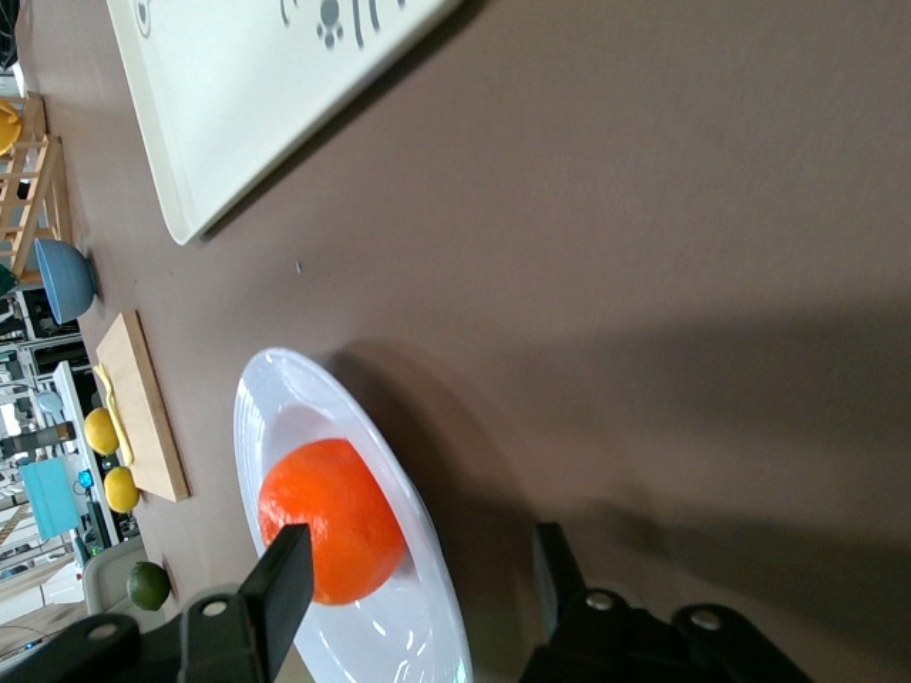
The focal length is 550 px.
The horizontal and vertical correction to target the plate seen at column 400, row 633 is 1.8 centimeters left and 10.0 centimeters down.
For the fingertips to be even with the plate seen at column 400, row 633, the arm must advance 10.2 centimeters.
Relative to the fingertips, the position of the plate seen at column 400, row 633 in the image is lower.
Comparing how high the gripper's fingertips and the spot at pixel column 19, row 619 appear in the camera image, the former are higher.
